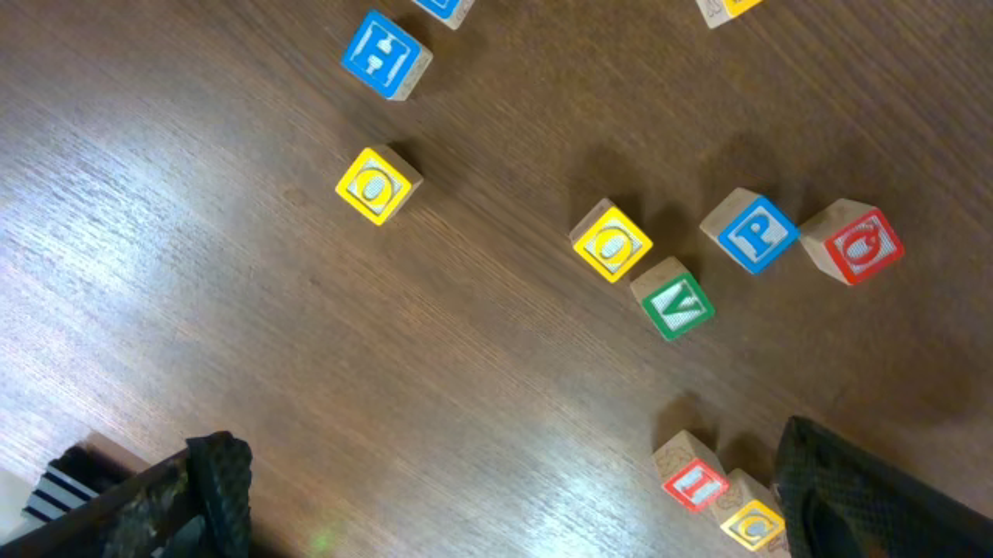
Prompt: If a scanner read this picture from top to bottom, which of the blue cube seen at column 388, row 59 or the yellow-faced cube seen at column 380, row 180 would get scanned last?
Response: The yellow-faced cube

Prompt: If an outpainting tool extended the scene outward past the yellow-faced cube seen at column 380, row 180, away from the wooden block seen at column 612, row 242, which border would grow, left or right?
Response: Left

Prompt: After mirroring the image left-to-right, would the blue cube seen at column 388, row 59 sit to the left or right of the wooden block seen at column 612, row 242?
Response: Right

